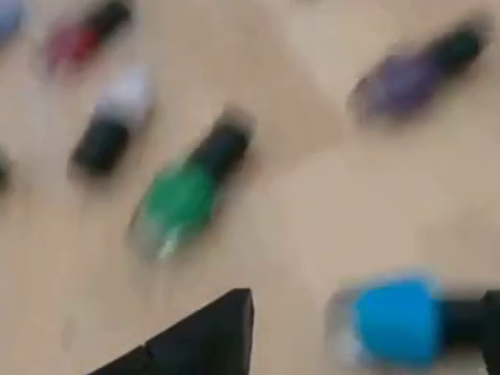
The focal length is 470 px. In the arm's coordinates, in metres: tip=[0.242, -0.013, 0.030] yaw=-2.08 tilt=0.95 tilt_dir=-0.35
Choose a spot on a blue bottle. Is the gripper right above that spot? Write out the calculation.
Blue bottle: at (399, 319)
Spot straight below the gripper: (376, 344)
Gap right in the picture ≈ 0.007 m
Gap up in the picture ≈ 0.006 m
Picture right, in the arm's axes = (cos(yaw), sin(yaw)) = (cos(-2.08), sin(-2.08)) = (-0.487, -0.873)
Picture up, in the arm's axes = (-sin(yaw), cos(yaw)) = (0.873, -0.487)
Move = gap right * picture right + gap up * picture up = 0.007 * (-0.487, -0.873) + 0.006 * (0.873, -0.487) = (0.002, -0.009) m
New position = tip + move = (0.242, -0.013) + (0.002, -0.009) = (0.244, -0.022) m
Length of the move = sqrt(0.002^2 + (-0.009)^2) = 0.009 m
Lined up (within 0.02 m)? 0.009 < 0.02, so yes
